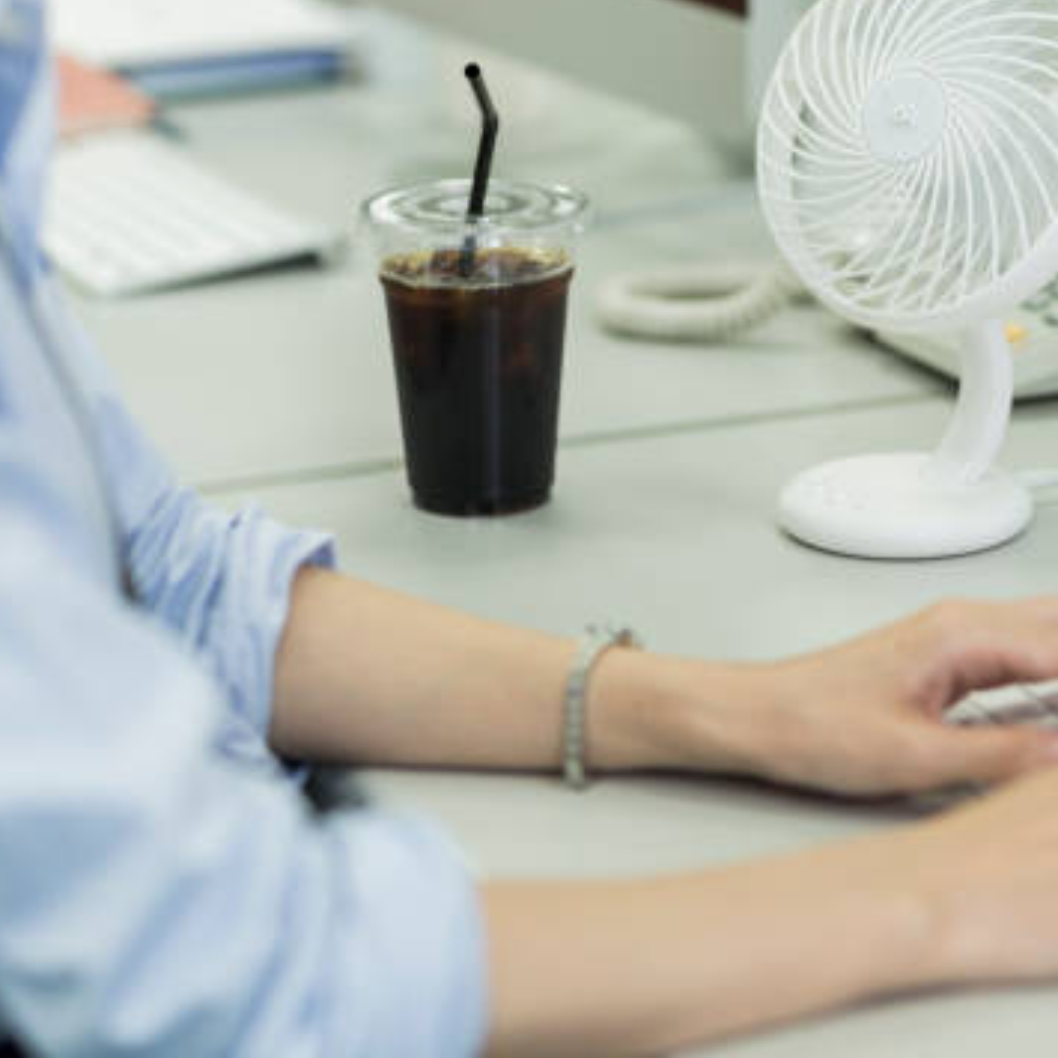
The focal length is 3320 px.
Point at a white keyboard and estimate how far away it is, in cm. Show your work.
Position in the image: (159, 219)
Opposite edges: (46, 198), (326, 245)
Size in the image = √((326 - 46)² + (245 - 198)²) = 284 px
Physical size ≈ 13.7 cm
Depth = focal length · physical size / size in the image = 3320 · 13.7 / 284 = 160.2 cm
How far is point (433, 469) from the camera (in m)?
1.253
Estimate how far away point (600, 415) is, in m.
1.363
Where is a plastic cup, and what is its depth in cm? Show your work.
Position in the image: (478, 335)
Opposite edges: (463, 180), (484, 514)
Size in the image = √((484 - 463)² + (514 - 180)²) = 335 px
Physical size ≈ 12.6 cm
Depth = focal length · physical size / size in the image = 3320 · 12.6 / 335 = 124.9 cm
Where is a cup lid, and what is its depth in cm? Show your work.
Position in the image: (496, 216)
Opposite edges: (365, 207), (585, 207)
Size in the image = 585 - 365 = 220 px
Physical size ≈ 8.4 cm
Depth = focal length · physical size / size in the image = 3320 · 8.4 / 220 = 126.8 cm
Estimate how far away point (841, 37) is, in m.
1.220
